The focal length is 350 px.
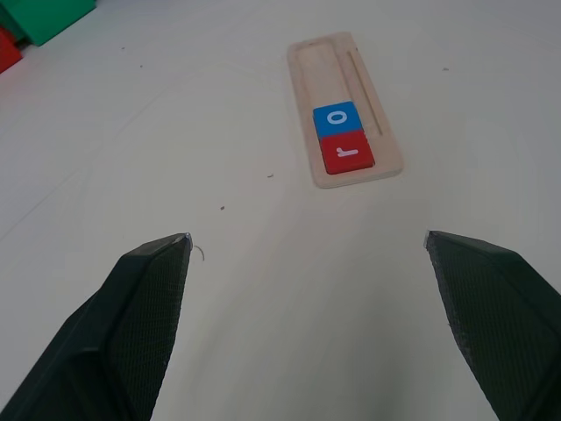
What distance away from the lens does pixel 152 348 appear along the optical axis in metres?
0.073

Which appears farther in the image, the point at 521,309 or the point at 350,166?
the point at 350,166

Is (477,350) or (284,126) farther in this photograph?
(284,126)

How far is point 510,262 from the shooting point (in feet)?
0.240

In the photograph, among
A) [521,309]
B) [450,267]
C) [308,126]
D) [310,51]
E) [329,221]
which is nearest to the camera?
[521,309]

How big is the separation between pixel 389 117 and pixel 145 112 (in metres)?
0.222

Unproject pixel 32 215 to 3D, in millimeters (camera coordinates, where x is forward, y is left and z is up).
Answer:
(280, 205, -3)

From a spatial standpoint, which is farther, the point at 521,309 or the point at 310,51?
the point at 310,51

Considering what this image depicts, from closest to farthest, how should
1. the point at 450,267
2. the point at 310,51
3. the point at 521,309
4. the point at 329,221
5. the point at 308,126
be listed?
the point at 521,309 < the point at 450,267 < the point at 329,221 < the point at 308,126 < the point at 310,51

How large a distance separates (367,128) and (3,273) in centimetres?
29.3

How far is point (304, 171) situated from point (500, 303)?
18.8cm

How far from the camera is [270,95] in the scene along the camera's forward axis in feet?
0.973

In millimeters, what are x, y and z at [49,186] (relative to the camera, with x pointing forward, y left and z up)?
(296, 201, 22)

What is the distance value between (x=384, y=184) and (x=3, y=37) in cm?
51.6

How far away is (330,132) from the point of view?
0.251m

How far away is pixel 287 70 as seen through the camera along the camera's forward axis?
1.027 ft

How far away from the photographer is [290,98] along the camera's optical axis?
293mm

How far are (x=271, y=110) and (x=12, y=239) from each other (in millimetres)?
232

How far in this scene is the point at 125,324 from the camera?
0.207 ft

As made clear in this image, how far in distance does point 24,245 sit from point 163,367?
0.252 meters

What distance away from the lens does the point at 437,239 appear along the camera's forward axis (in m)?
0.098

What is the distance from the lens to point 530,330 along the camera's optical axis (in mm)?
62

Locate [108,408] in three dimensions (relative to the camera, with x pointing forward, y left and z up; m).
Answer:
(0.061, 0.031, -0.035)
